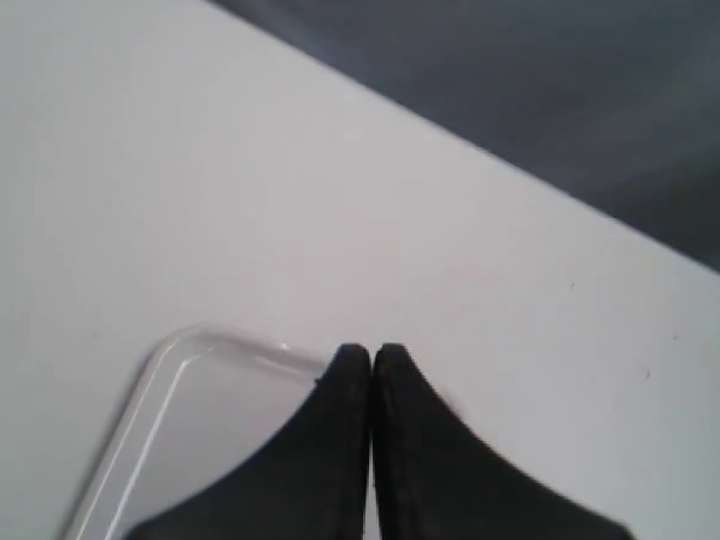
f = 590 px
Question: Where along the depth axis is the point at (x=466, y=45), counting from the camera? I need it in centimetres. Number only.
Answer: 86.8

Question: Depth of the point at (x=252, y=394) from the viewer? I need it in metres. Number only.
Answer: 0.353

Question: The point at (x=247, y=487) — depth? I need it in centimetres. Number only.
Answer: 6.7

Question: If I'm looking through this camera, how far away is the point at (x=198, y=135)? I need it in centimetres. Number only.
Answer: 45.4

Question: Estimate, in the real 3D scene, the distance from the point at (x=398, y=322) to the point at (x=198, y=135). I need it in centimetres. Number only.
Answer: 21.0

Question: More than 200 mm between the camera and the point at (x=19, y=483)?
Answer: Yep

